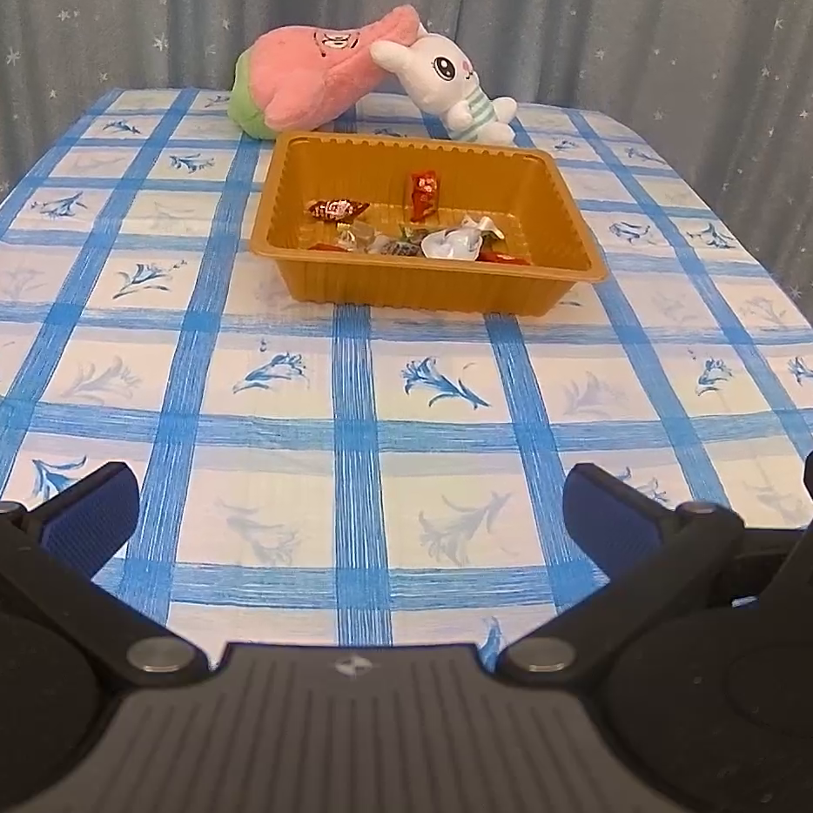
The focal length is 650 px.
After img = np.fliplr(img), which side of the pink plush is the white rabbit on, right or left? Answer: Left
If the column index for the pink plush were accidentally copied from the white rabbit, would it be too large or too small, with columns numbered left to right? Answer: Too large
